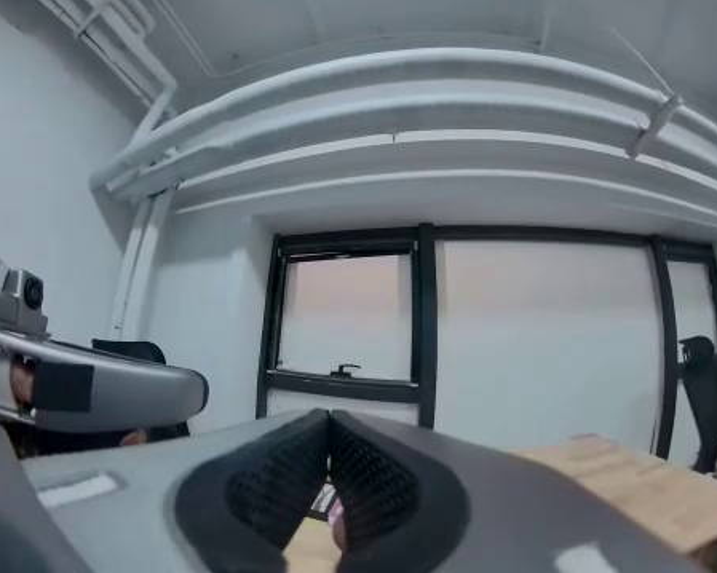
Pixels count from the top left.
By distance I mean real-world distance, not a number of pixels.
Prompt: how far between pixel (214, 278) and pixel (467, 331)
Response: roughly 1.4 m

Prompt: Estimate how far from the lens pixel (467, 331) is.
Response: The camera is 1.2 m from pixel (467, 331).

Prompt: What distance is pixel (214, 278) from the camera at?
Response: It's 1.2 m away.

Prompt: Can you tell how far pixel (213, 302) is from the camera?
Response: Approximately 1.2 m.

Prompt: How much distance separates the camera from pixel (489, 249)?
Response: 1.3 m or so.

